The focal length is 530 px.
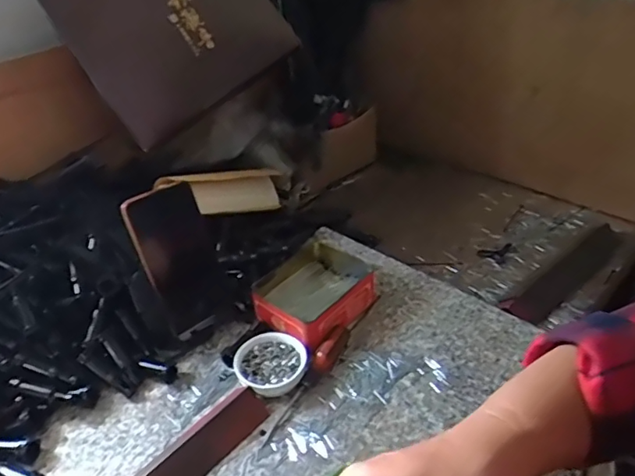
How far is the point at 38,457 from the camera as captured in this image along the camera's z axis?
507mm

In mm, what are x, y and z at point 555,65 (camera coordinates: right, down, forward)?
(332, -241, 743)

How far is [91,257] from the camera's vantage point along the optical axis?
61.3 centimetres

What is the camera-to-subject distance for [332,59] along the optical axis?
0.921 meters

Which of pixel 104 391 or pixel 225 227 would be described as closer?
pixel 104 391

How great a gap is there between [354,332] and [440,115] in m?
0.693

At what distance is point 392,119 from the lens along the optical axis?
116.6cm

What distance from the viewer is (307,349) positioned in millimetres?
559

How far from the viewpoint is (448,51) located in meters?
0.907

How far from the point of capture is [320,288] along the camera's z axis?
0.680 metres

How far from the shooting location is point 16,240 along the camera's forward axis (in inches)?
23.17

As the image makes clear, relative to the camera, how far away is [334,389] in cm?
55.0

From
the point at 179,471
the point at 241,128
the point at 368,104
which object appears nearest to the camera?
the point at 179,471

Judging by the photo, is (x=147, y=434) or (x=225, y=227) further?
(x=225, y=227)

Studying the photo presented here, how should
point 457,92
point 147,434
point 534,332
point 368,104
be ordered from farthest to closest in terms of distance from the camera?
point 368,104
point 457,92
point 534,332
point 147,434

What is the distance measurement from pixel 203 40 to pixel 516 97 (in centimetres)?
55.8

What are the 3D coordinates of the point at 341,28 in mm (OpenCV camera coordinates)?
(44, -384, 975)

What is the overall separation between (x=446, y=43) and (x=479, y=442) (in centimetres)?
76.0

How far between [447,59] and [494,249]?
0.370 m

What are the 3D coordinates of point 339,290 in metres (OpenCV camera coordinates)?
(0.028, 0.066, 0.665)

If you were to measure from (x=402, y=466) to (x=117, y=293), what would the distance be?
1.483ft

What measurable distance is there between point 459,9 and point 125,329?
24.94 inches
